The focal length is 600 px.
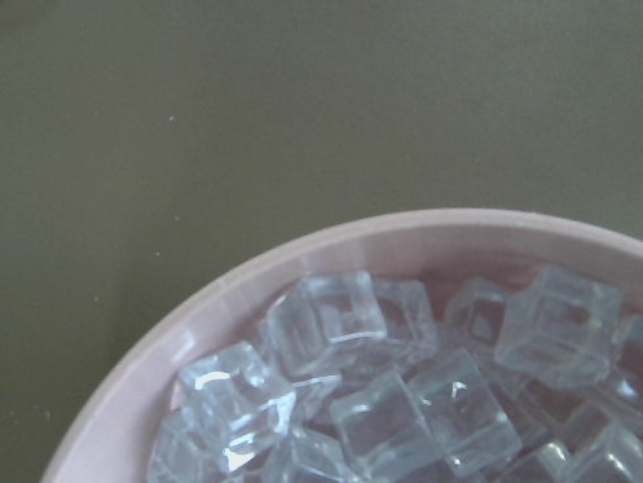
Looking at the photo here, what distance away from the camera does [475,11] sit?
0.24 metres

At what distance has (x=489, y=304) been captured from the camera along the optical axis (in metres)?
0.17

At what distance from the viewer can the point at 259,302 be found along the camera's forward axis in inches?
6.15

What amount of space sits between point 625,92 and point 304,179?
5.02 inches

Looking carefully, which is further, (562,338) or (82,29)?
(82,29)

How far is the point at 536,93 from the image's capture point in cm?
23.3

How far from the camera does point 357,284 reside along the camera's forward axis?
6.24 inches

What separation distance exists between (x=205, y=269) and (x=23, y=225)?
7.6cm

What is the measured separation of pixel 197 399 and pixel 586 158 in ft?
0.56

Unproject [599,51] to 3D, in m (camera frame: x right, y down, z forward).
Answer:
(0.108, -0.074, 0.234)

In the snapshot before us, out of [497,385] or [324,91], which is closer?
[497,385]

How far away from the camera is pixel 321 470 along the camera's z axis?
16.7 centimetres

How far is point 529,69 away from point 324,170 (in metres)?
0.09

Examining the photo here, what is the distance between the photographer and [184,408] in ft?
0.52

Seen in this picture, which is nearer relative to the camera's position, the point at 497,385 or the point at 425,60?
the point at 497,385

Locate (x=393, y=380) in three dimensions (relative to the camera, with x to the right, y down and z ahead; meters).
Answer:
(0.021, 0.039, 0.171)

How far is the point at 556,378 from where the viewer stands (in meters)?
0.15

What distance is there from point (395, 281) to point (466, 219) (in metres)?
0.05

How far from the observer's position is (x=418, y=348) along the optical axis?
0.17m

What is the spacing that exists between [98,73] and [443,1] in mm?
142

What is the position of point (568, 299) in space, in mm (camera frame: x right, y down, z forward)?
(61, 14, 150)
